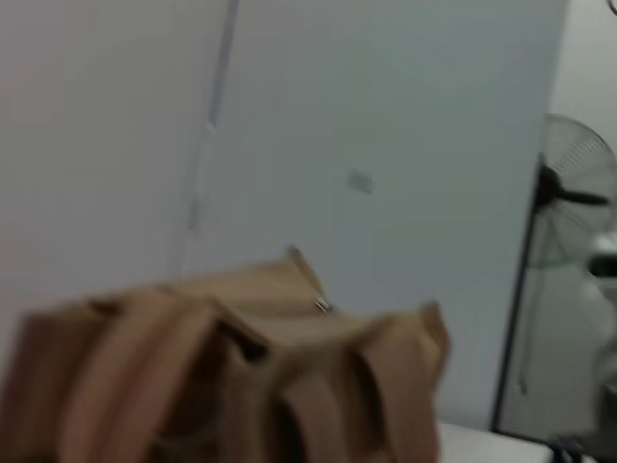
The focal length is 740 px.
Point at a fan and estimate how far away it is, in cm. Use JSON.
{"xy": [578, 182], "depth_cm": 270.0}
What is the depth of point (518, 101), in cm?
84.9
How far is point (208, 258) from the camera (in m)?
0.946
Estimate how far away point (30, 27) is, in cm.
57.2
